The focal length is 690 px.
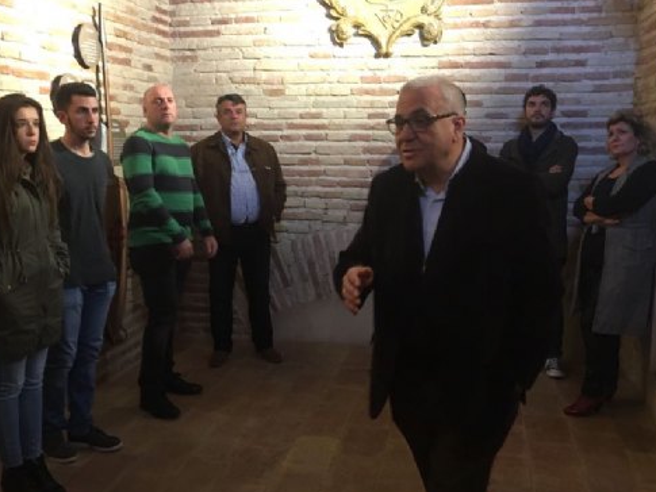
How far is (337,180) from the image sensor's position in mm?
5389

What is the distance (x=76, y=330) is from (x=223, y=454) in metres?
0.98

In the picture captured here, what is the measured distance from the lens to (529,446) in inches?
145

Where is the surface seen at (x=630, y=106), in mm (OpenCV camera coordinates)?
(2126, -983, 4885)

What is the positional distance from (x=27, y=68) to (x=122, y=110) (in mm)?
1096

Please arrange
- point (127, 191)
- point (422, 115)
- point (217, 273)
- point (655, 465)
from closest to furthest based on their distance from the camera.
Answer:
point (422, 115) < point (655, 465) < point (127, 191) < point (217, 273)

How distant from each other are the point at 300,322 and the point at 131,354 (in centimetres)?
137

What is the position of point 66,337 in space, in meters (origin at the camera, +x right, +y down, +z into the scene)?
(-1.26, 0.44, 3.31)

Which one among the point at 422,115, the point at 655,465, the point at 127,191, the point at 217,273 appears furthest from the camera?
the point at 217,273

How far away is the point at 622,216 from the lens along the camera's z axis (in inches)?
153

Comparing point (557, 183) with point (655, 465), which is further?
point (557, 183)

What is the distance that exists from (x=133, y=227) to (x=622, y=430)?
295 centimetres

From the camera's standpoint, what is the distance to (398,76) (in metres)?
5.17

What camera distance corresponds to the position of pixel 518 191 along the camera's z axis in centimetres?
211

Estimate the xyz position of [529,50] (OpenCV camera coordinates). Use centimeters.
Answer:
(144, -139, 495)

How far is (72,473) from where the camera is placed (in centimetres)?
334

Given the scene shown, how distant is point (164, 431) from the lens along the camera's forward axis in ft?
12.6

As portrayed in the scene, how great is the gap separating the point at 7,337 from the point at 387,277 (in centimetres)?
162

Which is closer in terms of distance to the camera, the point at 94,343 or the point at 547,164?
the point at 94,343

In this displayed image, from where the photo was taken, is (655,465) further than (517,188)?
Yes

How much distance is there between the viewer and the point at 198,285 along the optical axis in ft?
18.4

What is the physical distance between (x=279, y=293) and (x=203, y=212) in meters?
1.43

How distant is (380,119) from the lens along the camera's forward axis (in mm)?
5247
